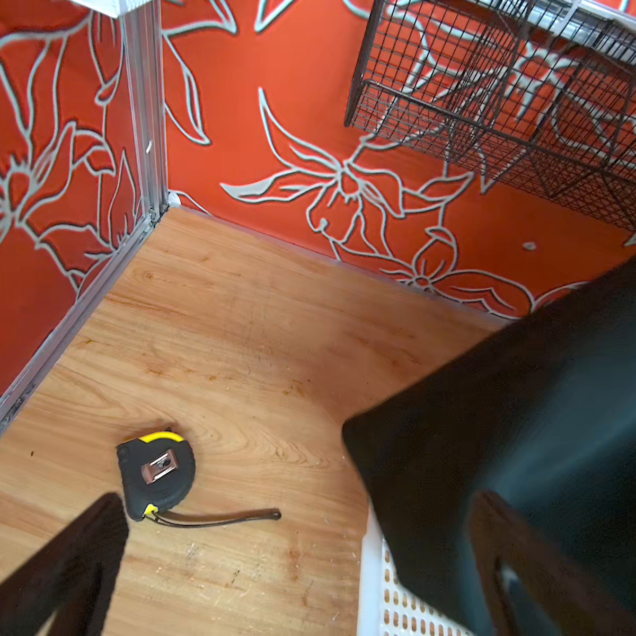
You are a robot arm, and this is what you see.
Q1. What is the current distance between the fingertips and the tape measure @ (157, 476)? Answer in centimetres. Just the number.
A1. 30.3

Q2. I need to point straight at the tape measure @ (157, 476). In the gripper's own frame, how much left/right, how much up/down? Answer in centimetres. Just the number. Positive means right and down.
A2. [-13.4, 20.6]

